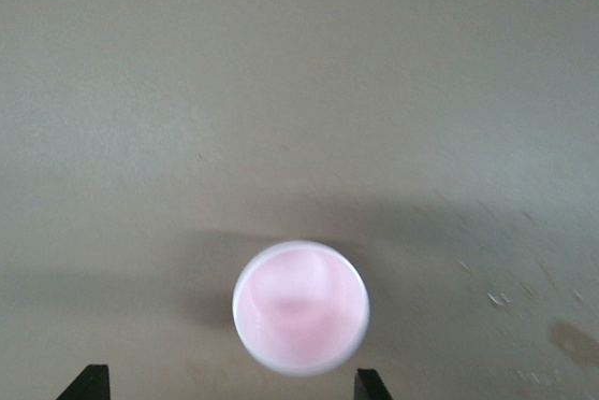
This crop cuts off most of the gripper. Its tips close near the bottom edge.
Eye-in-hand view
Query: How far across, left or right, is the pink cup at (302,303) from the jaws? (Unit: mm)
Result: right by 43mm
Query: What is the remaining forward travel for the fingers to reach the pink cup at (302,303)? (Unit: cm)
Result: 15.6cm
